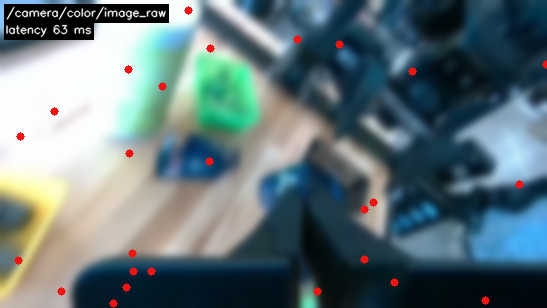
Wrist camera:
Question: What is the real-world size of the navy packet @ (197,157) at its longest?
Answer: approximately 14.0 centimeters

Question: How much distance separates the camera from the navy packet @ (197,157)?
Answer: approximately 45.2 centimeters

